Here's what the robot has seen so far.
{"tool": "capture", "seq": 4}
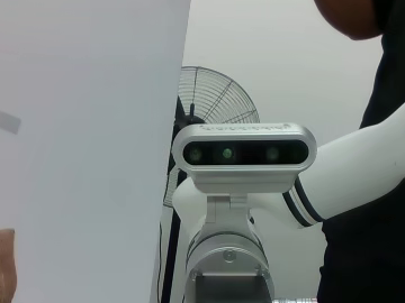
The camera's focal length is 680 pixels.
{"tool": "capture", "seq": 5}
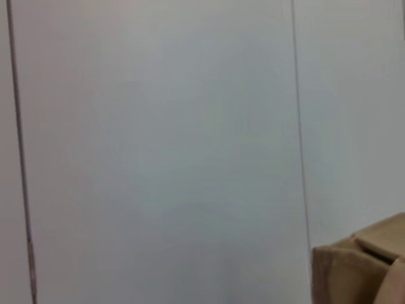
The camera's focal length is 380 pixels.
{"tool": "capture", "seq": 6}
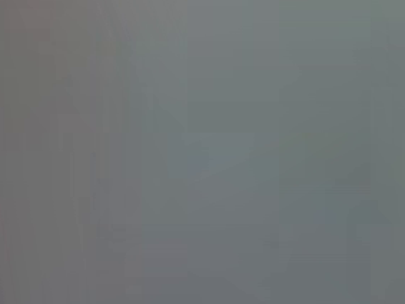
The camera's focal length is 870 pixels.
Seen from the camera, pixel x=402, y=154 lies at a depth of 0.6 m.
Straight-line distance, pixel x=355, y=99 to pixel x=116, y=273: 0.2 m.
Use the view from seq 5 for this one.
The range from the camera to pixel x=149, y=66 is 0.4 m.
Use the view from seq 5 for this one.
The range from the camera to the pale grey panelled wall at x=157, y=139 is 0.4 m.
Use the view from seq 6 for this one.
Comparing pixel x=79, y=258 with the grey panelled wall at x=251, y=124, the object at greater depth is the grey panelled wall at x=251, y=124.
